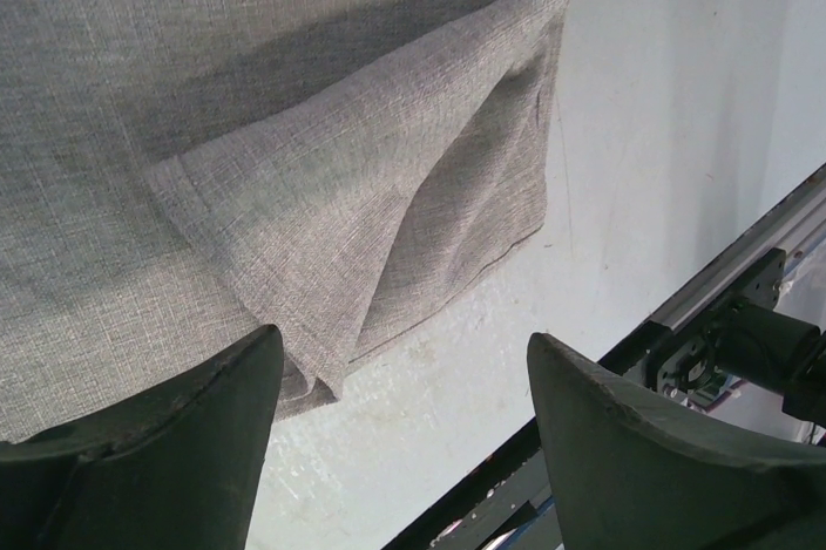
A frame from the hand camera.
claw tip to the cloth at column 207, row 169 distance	7.8 centimetres
